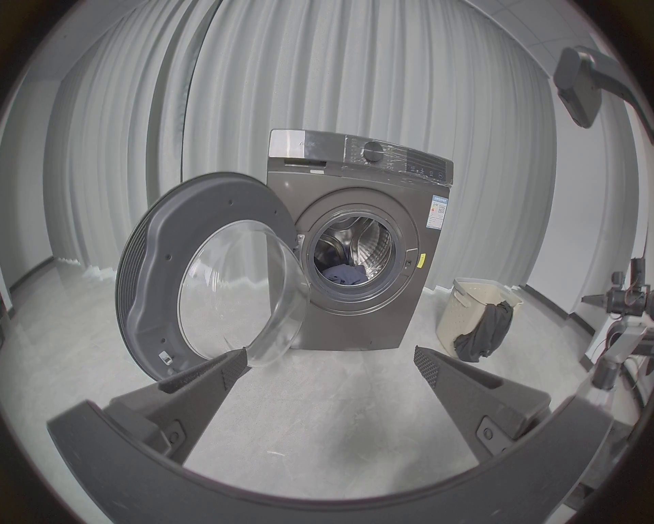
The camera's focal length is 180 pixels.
Operator: For the open door located at <203, 274> and the spot at pixel <226, 363>, whose distance to the camera is larger?
Robot: open door located at <203, 274>
Operator: For the spot at pixel <252, 197> and the spot at pixel <468, 232>, whose distance to the camera is larger?
Robot: spot at pixel <468, 232>
Operator: For the spot at pixel <351, 165> and the spot at pixel <255, 135>, whose distance to the camera is larger?
Robot: spot at pixel <255, 135>
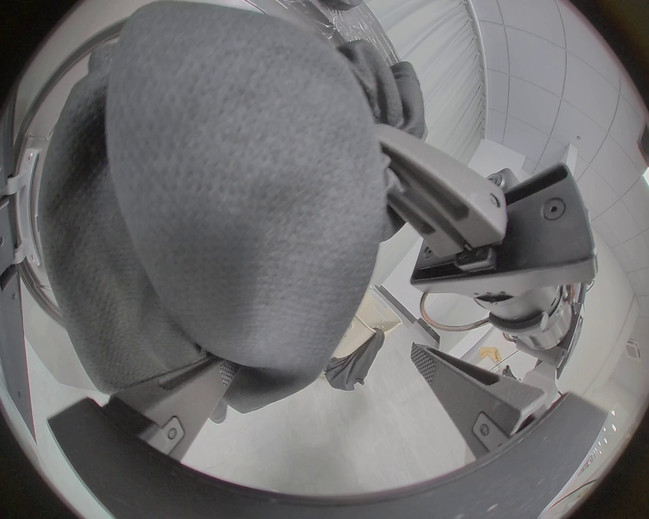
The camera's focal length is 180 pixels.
Operator: For the spot at pixel <413, 399> and the spot at pixel <318, 410>, whose distance to the camera is larger?
Robot: spot at pixel <413, 399>
Operator: For the spot at pixel <362, 363> and the spot at pixel <433, 209>, whose distance to the camera is larger?
Robot: spot at pixel <362, 363>
Operator: For the spot at pixel <405, 180> and the spot at pixel <307, 394>, whose distance to the camera is larger?
Robot: spot at pixel <307, 394>
